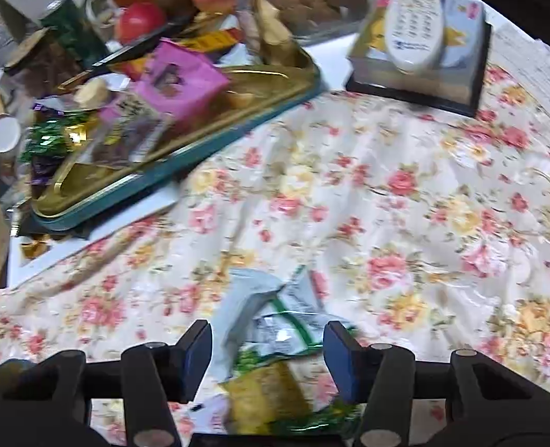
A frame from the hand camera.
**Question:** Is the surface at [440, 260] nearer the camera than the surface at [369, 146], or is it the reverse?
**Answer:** surface at [440, 260]

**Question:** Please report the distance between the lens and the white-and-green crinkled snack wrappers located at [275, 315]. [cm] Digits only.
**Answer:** 23.3

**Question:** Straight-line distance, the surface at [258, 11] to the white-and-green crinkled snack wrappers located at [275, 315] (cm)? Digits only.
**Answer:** 28.9

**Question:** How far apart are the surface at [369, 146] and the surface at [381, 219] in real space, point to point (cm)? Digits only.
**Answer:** 6.3

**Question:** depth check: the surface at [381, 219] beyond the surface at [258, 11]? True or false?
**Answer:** False

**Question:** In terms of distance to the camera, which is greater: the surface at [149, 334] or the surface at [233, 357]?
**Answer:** surface at [149, 334]

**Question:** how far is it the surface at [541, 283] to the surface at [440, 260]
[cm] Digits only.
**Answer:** 7.7

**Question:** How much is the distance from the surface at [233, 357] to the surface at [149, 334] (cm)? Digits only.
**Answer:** 8.2

